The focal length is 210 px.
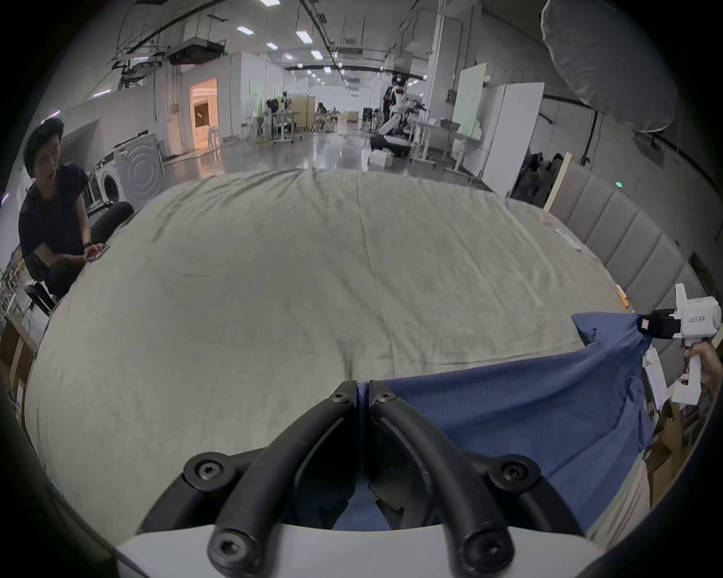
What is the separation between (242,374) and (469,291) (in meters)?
0.347

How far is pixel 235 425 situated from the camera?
6.33 inches

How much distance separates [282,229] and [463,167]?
430.4 cm

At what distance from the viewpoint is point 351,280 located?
318 mm

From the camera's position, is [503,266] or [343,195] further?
[343,195]

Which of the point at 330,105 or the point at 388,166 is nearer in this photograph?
the point at 388,166

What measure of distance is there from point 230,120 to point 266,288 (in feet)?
23.356

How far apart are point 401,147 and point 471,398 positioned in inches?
155.40

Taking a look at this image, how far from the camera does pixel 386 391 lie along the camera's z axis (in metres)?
0.093

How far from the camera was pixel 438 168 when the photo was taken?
3159 mm

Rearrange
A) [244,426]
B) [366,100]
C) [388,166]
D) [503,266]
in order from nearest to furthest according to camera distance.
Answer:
[244,426], [503,266], [388,166], [366,100]

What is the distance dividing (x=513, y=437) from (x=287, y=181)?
31.06 inches

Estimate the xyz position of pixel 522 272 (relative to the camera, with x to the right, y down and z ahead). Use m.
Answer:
(0.361, -0.039, 0.394)

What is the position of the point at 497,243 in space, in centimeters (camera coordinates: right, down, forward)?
(34.5, -11.8, 46.8)

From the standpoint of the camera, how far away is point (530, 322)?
29.3 cm

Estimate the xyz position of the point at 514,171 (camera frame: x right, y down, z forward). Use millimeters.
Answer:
(1903, -1474, 1950)

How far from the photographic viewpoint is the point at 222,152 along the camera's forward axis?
142.63 inches

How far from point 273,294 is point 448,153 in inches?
212.52

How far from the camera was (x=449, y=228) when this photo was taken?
47.7cm

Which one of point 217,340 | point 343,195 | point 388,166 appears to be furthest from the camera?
point 388,166

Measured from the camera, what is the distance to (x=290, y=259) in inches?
13.37

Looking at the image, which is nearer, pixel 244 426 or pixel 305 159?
pixel 244 426

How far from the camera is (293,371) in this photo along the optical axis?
0.698ft
